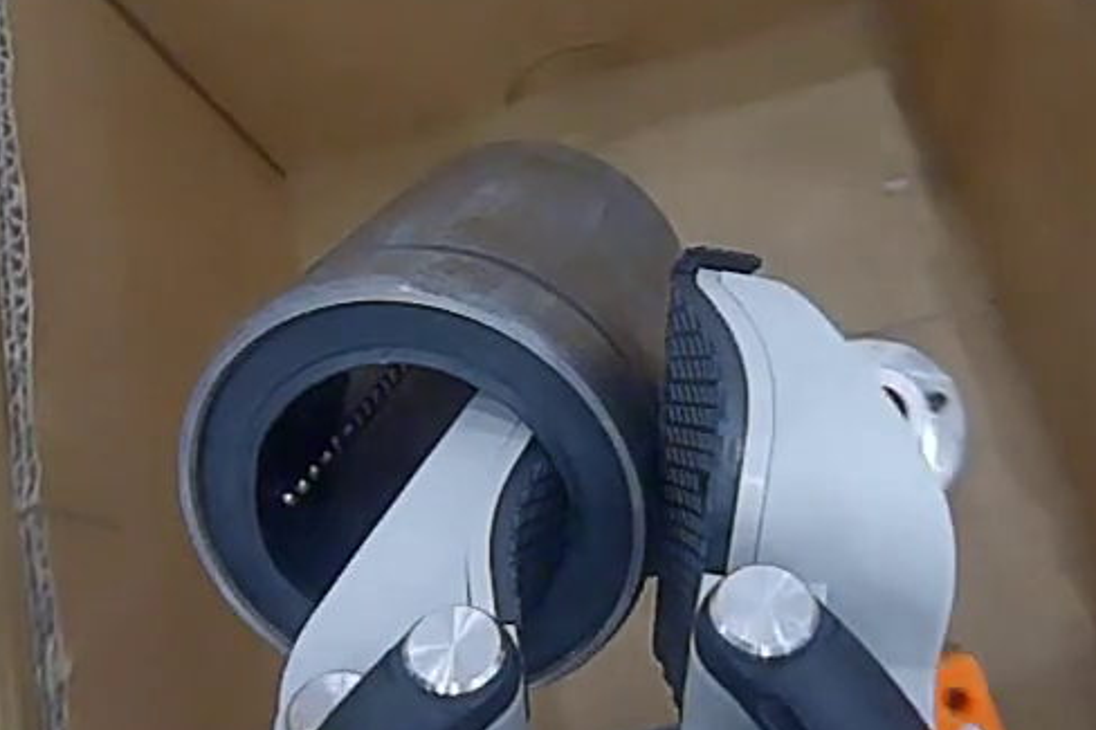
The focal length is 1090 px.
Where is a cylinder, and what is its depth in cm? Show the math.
Position in the image: (513, 270)
Edges: (201, 381), (655, 425)
Apparent size = sqrt((655 - 201)**2 + (425 - 381)**2) = 456 px
Actual size ~ 4.9 cm
Distance = focal length * actual size / apparent size = 1090 * 4.9 / 456 = 11.7 cm
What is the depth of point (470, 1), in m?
0.34
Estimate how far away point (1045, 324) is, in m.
0.30
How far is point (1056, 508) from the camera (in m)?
0.32
